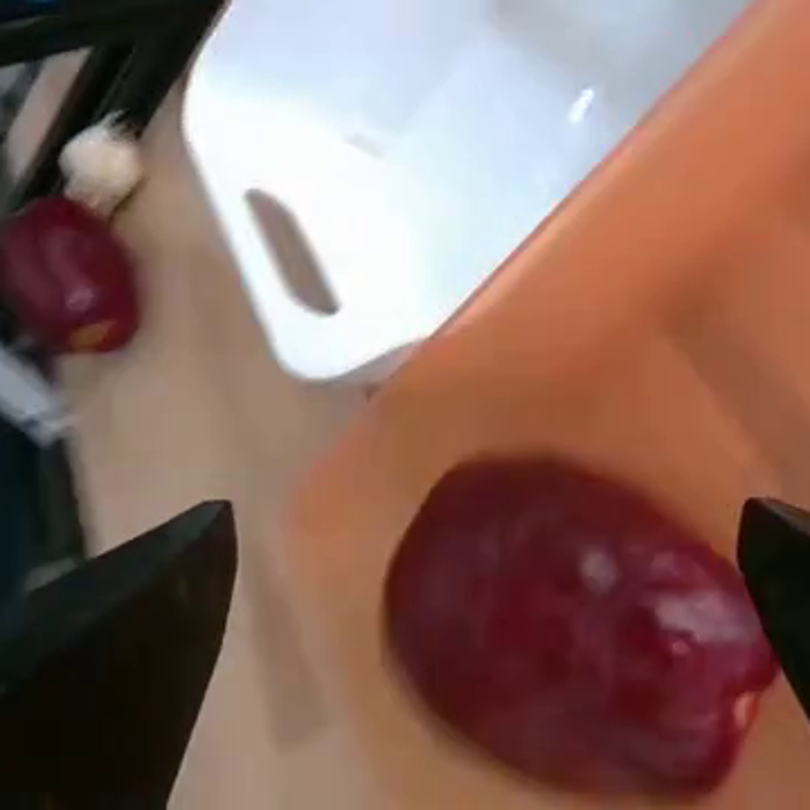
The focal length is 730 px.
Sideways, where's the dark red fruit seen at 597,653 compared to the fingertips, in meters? 0.024m right or so.
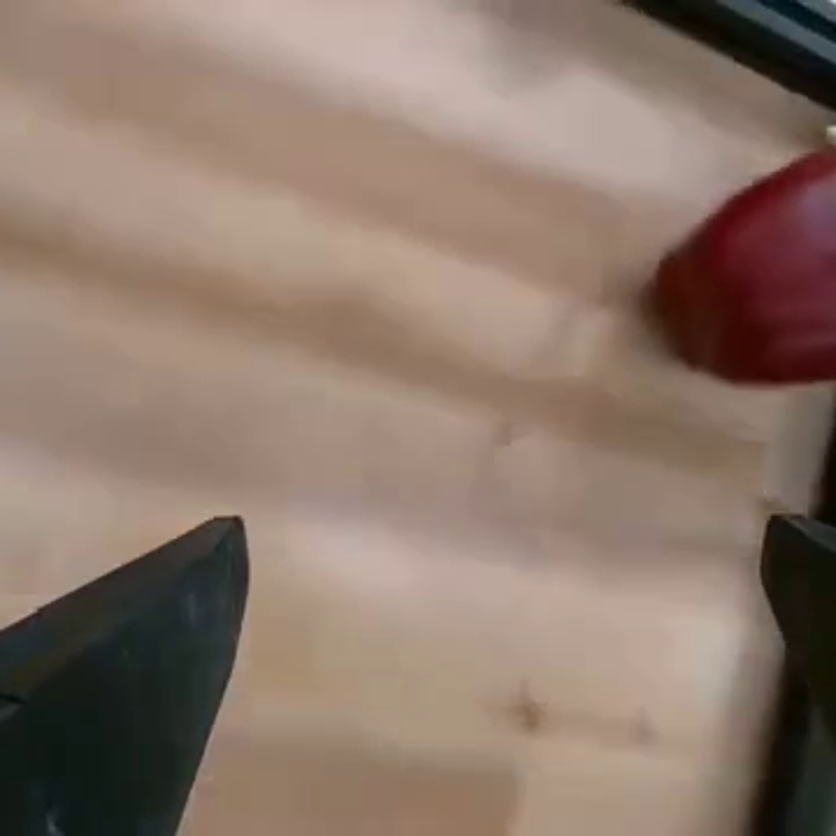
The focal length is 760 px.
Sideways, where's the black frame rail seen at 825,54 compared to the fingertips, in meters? 0.112m right or so.
